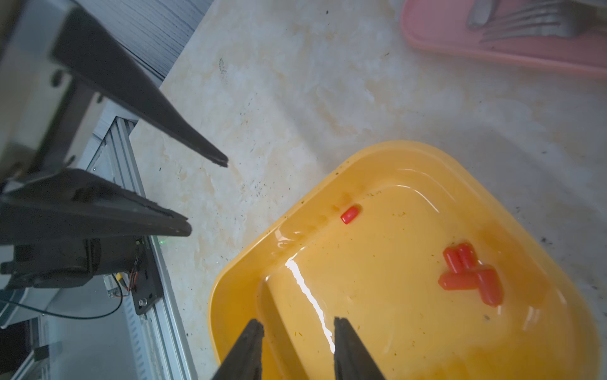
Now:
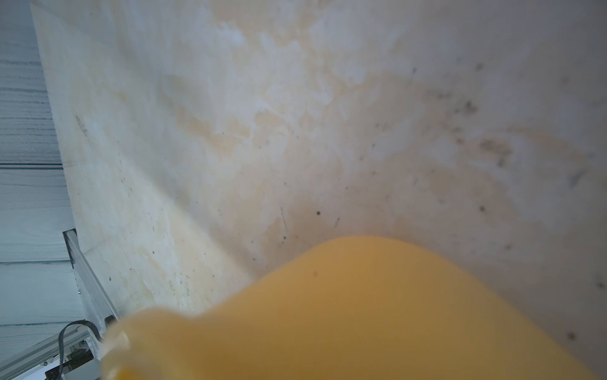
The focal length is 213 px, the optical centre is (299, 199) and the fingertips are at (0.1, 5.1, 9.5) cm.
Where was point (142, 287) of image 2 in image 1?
[205, 183]
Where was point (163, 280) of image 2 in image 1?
[236, 183]
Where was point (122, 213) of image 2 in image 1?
[223, 131]
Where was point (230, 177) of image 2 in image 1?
[334, 145]
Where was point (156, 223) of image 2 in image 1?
[257, 148]
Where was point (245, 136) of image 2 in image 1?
[353, 134]
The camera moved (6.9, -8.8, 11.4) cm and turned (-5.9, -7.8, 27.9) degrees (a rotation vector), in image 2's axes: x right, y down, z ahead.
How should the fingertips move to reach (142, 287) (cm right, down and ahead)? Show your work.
Match in image 1: (205, 183)
Lens distortion: small
With the camera's turn undone = (205, 183) rotated by (5.9, 7.8, -27.9) degrees = (235, 200)
Parallax in x = 235 - 142 = 93 px
Pixels from centre = 235 - 299 = -64 px
Depth = (focal length × move right - pixels from centre × move ahead) / parallax = (213 × 6.9 - (-64) × 11.4) / 93 = (1469.7 - (-729.6)) / 93 = 2199.3 / 93 = 23.6 cm
Right of the camera ≈ -17.4 cm
Down from the camera ≈ 9.1 cm
Offset = (right, down, depth) - fingertips = (-17.4, 9.1, 23.6) - (0.1, 5.1, 9.5) = (-17.5, 4.0, 14.1) cm
If I closed now, would that point be between the fingertips? no
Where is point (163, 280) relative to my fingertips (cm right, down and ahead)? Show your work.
Match in image 1: (236, 183)
Lens distortion: small
With the camera's turn undone = (236, 183) rotated by (5.9, 7.8, -27.9) degrees = (260, 186)
Parallax in x = 260 - 163 = 97 px
Pixels from centre = 260 - 299 = -39 px
Depth = (focal length × move right - pixels from centre × move ahead) / parallax = (213 × 6.9 - (-39) × 11.4) / 97 = (1469.7 - (-444.6)) / 97 = 1914.3 / 97 = 19.7 cm
Right of the camera ≈ -12.6 cm
Down from the camera ≈ 7.0 cm
Offset = (right, down, depth) - fingertips = (-12.6, 7.0, 19.7) - (0.1, 5.1, 9.5) = (-12.7, 1.9, 10.2) cm
If I closed now, would that point be between the fingertips? no
